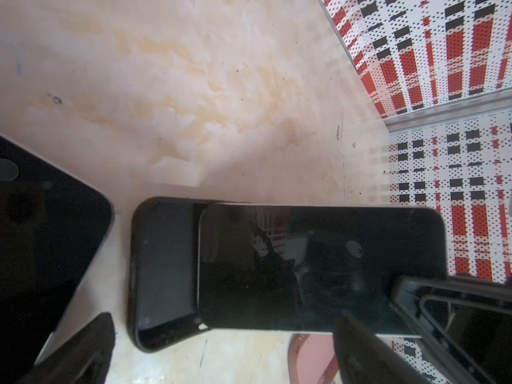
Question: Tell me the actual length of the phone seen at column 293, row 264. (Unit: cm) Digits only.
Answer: 14.4

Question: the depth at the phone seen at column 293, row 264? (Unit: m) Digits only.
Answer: 0.132

